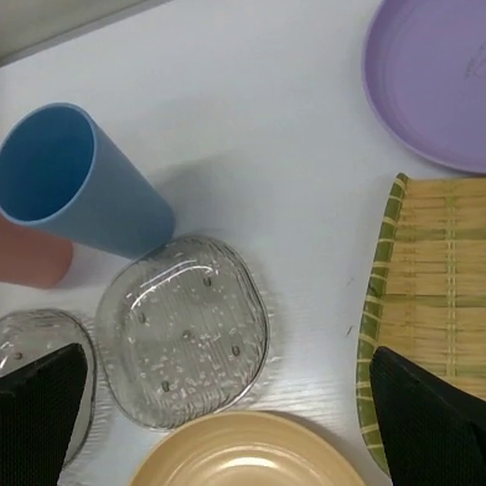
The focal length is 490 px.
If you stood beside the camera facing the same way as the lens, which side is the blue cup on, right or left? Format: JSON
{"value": "left"}
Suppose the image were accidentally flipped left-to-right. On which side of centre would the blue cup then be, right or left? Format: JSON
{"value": "right"}
